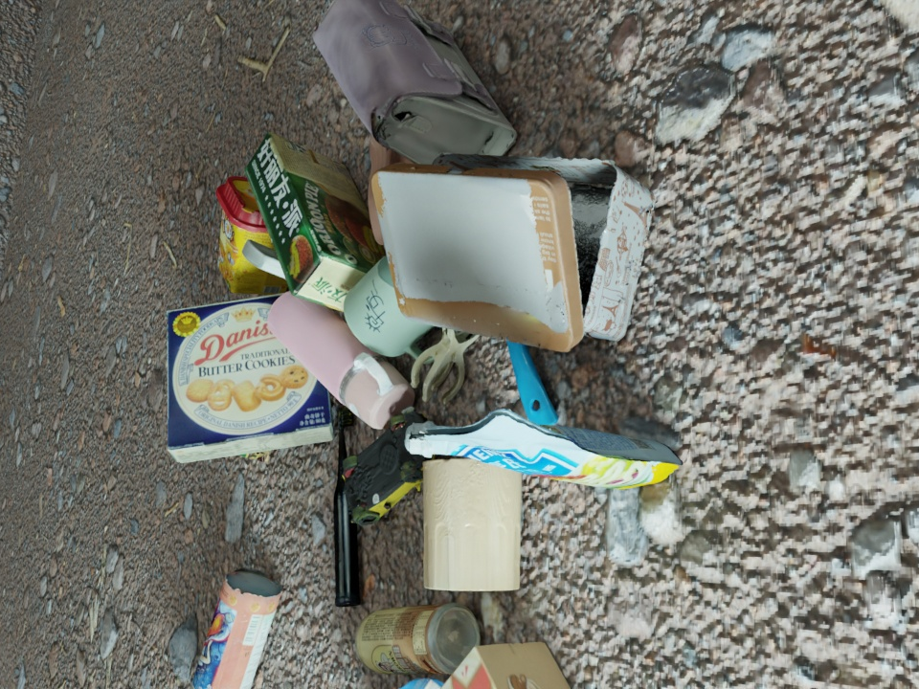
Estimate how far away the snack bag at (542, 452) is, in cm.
60.5
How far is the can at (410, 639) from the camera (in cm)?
77.8
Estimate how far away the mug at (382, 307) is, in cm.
85.9
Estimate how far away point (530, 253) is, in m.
0.604
